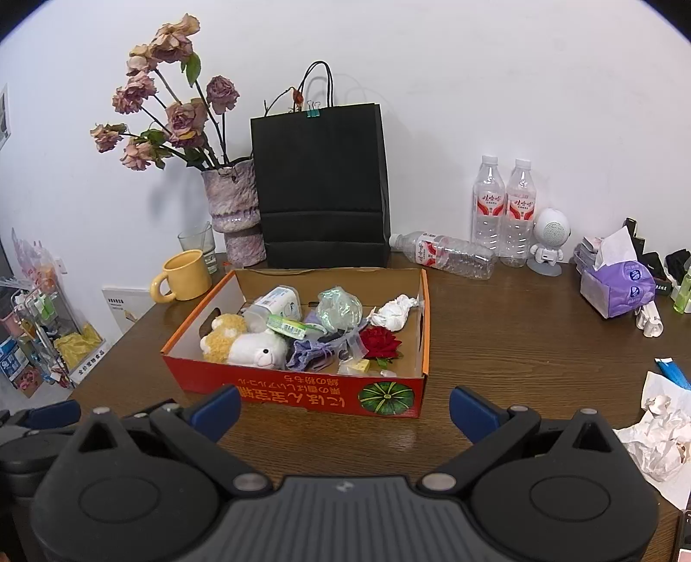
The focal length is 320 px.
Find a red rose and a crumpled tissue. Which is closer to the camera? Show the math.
Red rose: at (380, 340), depth ≈ 41.6 cm
Crumpled tissue: at (393, 311), depth ≈ 46.3 cm
Depths: 41.6 < 46.3
Closer to the camera: red rose
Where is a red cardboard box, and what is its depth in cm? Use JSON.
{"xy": [302, 396], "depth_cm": 34.9}
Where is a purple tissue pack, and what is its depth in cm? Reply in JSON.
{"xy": [616, 288], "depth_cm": 39.7}
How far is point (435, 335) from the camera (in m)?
0.462
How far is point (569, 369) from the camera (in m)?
0.365
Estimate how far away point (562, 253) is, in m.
0.607
